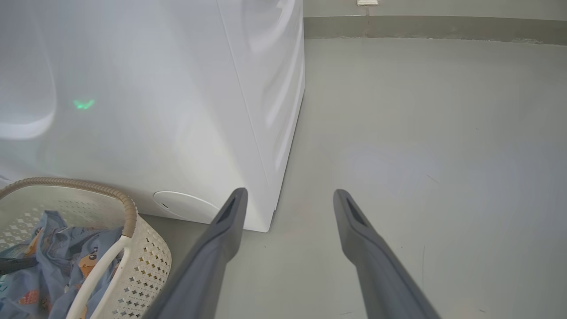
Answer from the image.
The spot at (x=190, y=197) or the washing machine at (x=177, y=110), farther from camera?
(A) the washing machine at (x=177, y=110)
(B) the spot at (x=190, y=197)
B
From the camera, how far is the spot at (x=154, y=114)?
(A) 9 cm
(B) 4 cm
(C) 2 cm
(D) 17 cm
D
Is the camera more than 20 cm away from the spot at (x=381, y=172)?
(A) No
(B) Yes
B
